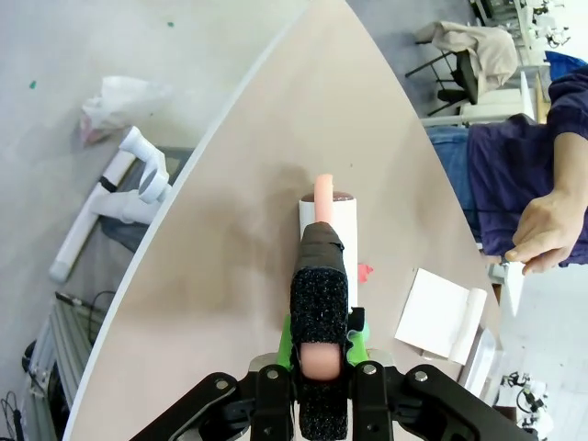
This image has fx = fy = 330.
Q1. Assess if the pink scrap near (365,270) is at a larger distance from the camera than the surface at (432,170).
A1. No.

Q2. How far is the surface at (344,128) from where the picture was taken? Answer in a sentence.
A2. The camera sees the surface at (344,128) at a depth of 30.3cm.

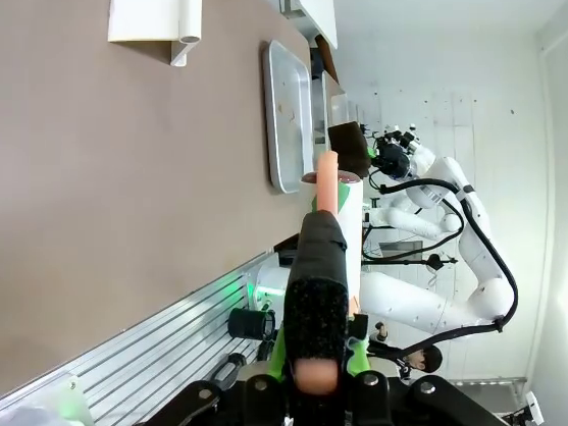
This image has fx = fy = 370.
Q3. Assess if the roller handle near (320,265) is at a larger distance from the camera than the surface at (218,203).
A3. No.

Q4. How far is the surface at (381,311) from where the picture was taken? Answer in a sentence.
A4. The camera sees the surface at (381,311) at a depth of 89.7cm.

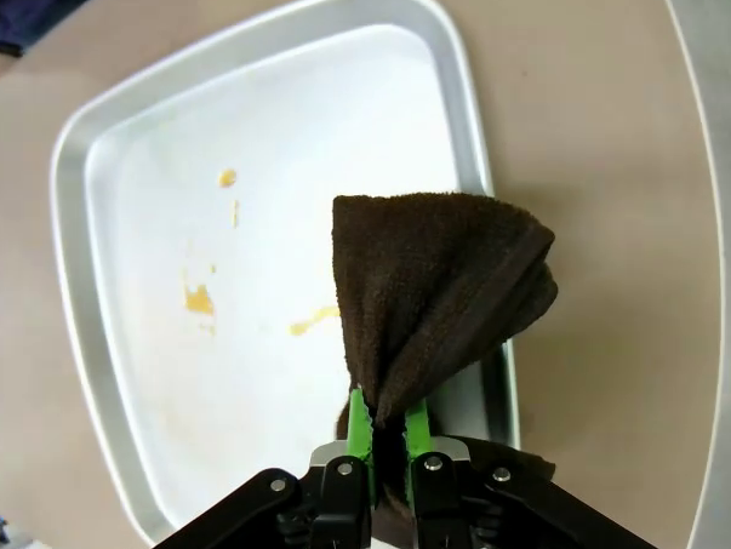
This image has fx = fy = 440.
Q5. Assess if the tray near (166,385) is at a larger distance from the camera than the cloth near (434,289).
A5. Yes.

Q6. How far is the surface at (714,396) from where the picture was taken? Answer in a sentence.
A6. The camera sees the surface at (714,396) at a depth of 18.5cm.

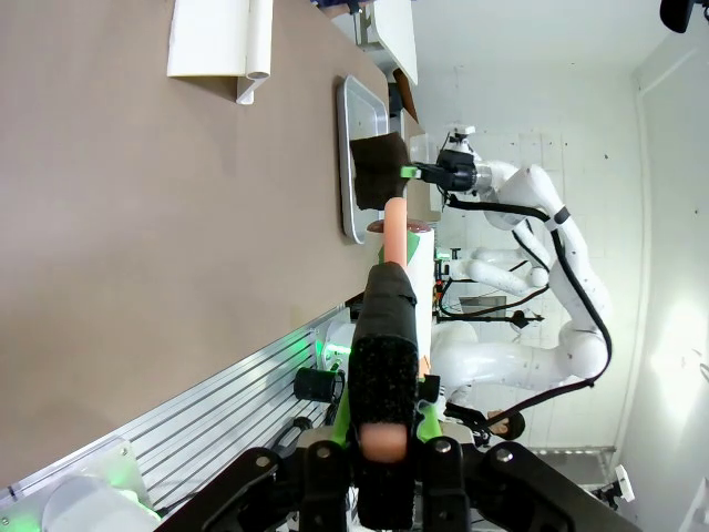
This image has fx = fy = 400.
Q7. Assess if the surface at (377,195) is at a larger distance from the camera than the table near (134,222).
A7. Yes.

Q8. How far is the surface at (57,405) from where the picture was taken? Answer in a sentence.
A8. The camera sees the surface at (57,405) at a depth of 24.9cm.

